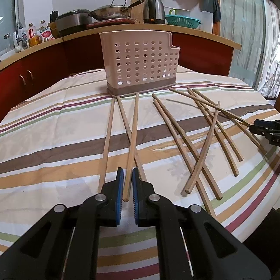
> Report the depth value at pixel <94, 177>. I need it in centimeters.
15.4 cm
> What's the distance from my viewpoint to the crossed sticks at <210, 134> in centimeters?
20.4 cm
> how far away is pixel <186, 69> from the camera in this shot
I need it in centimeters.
51.1 cm
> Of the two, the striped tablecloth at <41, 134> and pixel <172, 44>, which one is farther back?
Pixel <172, 44>
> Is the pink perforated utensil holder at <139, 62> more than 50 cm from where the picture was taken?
No
